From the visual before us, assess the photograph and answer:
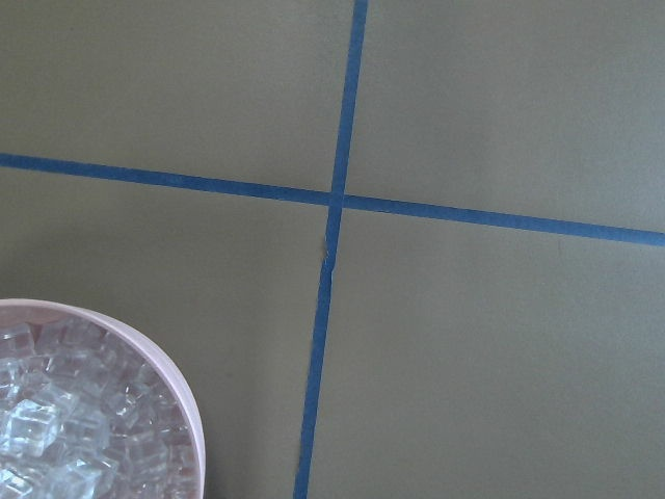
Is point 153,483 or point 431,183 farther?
point 431,183

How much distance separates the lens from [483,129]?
365mm

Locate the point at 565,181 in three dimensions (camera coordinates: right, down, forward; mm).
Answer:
(176, -51, 365)

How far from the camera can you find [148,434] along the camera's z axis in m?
0.302

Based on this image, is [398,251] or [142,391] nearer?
[142,391]

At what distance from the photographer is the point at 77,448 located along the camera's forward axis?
298mm

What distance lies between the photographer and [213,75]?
36.3 centimetres

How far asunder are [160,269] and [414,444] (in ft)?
0.754

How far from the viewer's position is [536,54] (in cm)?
36.7

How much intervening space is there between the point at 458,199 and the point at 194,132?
0.205 metres

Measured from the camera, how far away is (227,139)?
0.362m

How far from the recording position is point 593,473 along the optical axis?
36.0cm

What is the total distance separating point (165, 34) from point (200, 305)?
20.6cm

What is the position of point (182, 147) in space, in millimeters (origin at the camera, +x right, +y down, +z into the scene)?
(-114, -76, 361)

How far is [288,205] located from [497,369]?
0.200 meters

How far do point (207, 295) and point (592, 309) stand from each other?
0.953ft

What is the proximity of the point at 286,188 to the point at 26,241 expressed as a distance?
19.8 cm

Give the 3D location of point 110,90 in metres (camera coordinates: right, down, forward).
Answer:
(-0.168, -0.118, 0.362)

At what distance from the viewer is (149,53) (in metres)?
0.363

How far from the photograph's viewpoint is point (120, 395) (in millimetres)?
302
